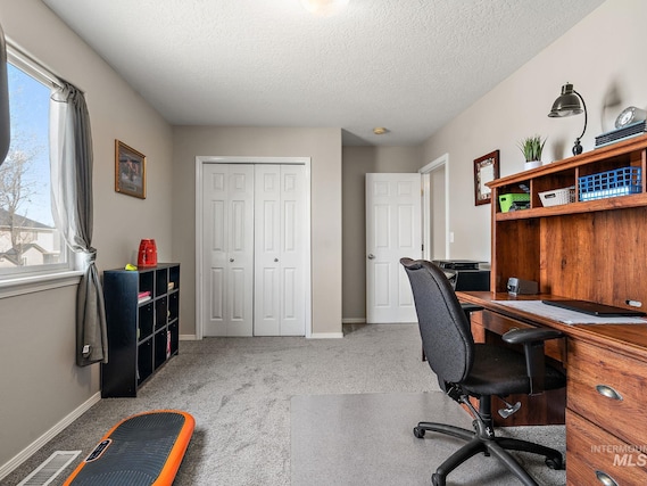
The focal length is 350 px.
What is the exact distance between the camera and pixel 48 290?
189 cm

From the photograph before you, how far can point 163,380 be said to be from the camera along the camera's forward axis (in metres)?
2.70

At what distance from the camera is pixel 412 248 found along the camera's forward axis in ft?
15.0

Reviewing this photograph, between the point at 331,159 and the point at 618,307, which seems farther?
the point at 331,159

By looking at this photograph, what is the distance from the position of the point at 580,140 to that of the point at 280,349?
294cm

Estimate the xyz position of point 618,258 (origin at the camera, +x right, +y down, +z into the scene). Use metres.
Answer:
(1.48, 0.08, 1.81)

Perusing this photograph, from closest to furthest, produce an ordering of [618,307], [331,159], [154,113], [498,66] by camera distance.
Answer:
[618,307] < [498,66] < [154,113] < [331,159]

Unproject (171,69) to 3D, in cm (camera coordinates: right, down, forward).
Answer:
(-117, -133, 261)

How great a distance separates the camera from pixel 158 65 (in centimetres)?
255

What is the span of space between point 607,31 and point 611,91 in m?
0.33

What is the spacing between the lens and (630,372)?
1.22 metres

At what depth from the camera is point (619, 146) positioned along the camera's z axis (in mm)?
1518

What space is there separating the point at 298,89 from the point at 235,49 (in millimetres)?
716

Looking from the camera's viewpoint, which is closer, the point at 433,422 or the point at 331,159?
the point at 433,422

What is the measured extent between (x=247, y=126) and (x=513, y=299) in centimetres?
314

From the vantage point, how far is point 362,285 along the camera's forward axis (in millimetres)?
4678

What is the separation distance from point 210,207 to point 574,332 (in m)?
3.46

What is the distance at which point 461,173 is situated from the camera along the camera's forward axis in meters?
3.61

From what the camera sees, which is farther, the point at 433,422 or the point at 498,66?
the point at 498,66

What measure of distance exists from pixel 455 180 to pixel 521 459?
264 centimetres

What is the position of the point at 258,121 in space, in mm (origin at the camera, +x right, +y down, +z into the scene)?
(-703, -1306, 3698)

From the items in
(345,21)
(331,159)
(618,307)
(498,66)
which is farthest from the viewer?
(331,159)

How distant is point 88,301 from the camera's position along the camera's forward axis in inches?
83.9
